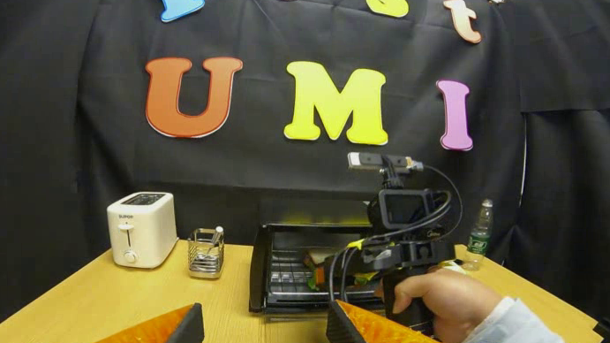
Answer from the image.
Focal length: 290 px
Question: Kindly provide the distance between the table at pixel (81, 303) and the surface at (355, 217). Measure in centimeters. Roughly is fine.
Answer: It's about 50 cm.

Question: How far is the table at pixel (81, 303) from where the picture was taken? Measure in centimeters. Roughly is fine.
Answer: The depth is 31 cm.

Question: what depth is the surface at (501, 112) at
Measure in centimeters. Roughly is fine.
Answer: The depth is 90 cm.

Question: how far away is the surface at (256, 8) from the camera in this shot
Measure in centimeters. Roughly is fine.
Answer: That's 77 cm.

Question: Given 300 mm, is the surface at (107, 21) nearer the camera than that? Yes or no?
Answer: no

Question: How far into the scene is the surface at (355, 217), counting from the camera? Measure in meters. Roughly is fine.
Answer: I'd estimate 0.45 m.

